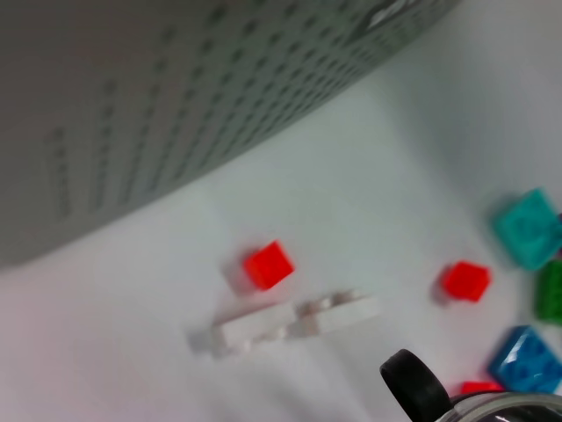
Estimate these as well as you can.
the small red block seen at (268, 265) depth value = 234 millimetres
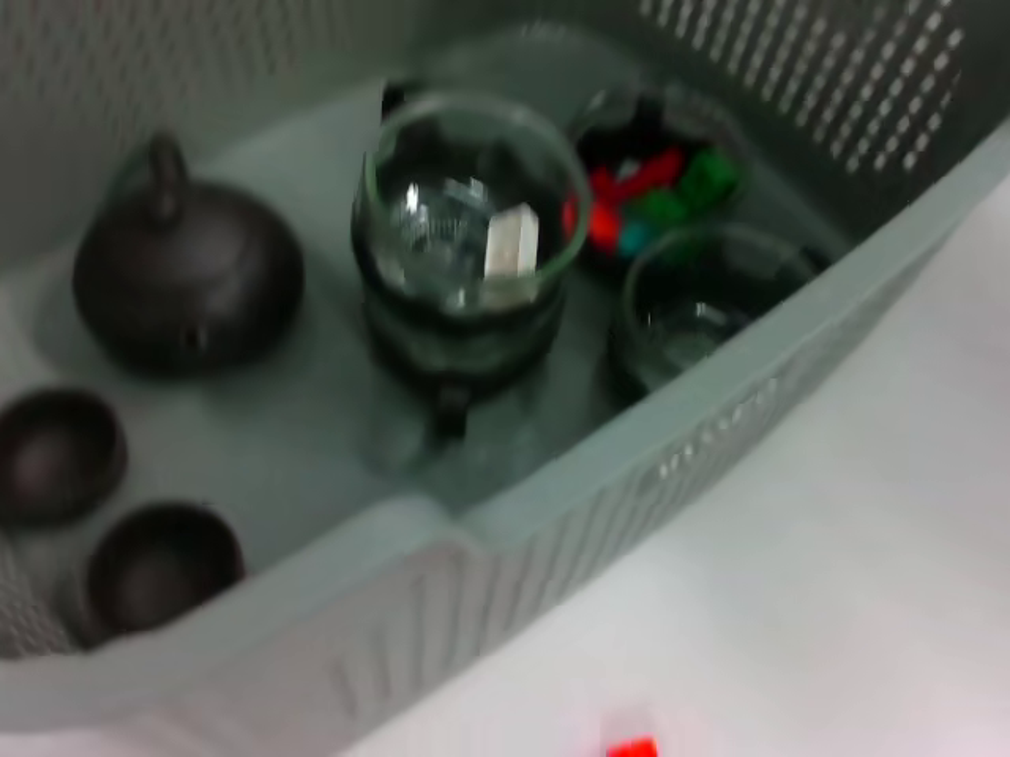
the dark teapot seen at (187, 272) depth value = 328 millimetres
